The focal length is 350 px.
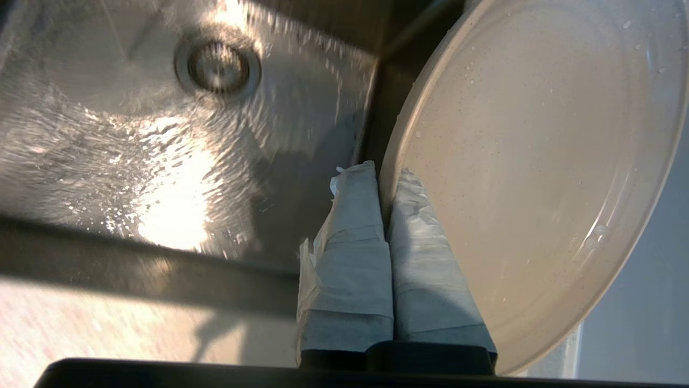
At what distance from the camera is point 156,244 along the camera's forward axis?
46.1cm

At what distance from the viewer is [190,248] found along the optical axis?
477 mm

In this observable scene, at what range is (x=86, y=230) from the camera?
435 millimetres

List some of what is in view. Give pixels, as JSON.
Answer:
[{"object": "white plate", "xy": [538, 161]}]
